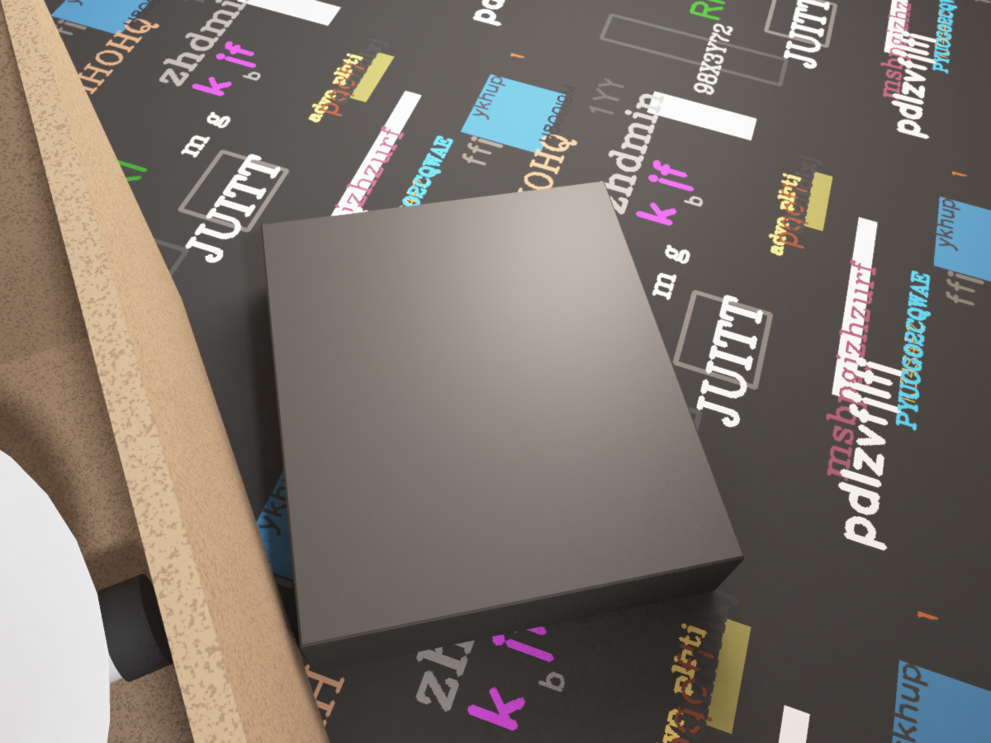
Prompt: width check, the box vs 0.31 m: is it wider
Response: Nope

